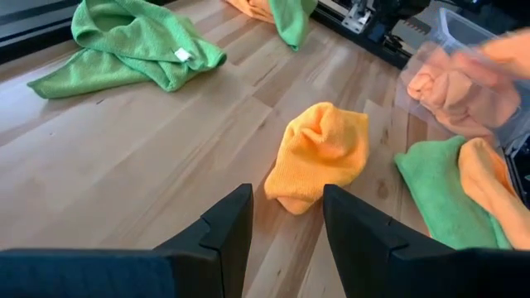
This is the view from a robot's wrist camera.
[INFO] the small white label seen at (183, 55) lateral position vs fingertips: left 12.8 centimetres
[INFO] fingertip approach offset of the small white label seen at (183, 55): 30.0 centimetres
